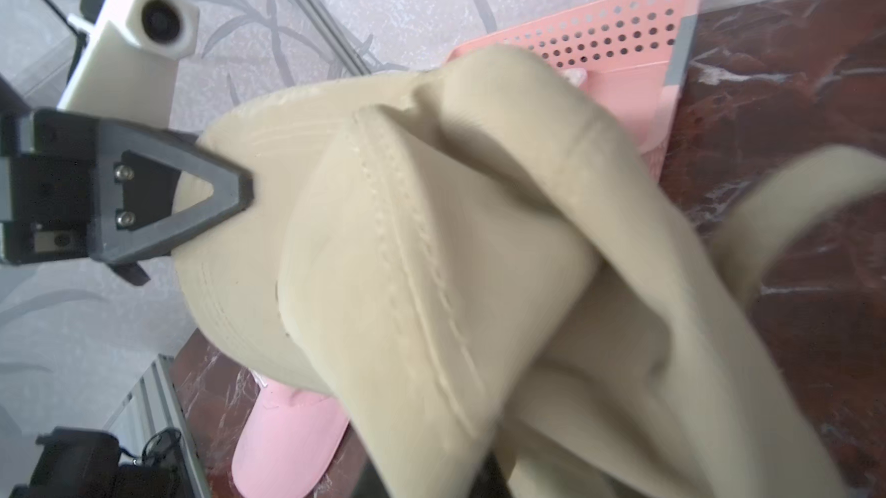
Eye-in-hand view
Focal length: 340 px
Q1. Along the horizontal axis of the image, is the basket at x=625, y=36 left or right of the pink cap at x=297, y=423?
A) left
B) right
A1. B) right

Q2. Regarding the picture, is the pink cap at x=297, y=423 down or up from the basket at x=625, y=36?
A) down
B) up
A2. A) down

